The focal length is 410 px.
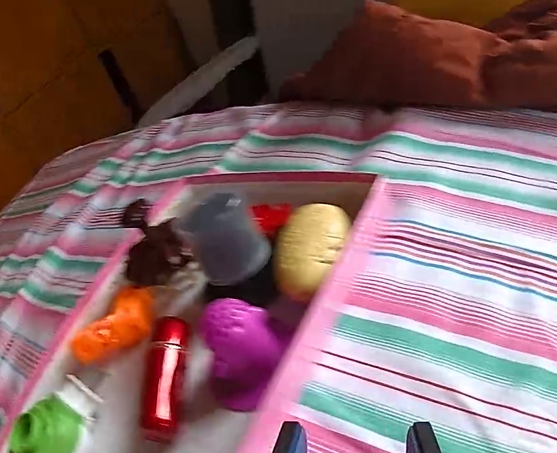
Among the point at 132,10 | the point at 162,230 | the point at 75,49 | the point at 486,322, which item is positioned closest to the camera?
the point at 486,322

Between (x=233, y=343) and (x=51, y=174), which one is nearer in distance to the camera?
(x=233, y=343)

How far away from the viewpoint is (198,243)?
0.225m

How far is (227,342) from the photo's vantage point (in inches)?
7.29

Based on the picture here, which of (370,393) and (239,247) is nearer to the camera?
(370,393)

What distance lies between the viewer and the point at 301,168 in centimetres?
36.0

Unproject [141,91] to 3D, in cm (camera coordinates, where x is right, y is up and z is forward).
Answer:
(-48.2, 48.3, 132.5)

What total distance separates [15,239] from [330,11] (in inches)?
32.05

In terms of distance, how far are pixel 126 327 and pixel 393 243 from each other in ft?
0.596

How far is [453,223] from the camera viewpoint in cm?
24.6

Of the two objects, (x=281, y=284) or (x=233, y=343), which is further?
(x=281, y=284)

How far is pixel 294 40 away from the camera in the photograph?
3.247 ft

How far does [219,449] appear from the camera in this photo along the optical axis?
181 mm

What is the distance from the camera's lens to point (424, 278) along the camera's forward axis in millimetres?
220

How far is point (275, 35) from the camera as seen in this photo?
3.303 ft

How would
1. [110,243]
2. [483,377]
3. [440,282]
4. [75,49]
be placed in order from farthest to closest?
[75,49]
[110,243]
[440,282]
[483,377]

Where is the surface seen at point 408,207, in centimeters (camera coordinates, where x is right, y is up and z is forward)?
(8.6, 1.4, 26.7)

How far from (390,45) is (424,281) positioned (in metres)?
0.244

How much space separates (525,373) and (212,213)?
0.590 ft

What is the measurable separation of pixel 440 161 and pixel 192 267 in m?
0.201

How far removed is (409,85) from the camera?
363 mm

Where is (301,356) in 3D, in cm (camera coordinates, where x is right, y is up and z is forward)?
(1.0, -6.1, 18.4)

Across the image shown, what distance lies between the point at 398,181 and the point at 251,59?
0.916m
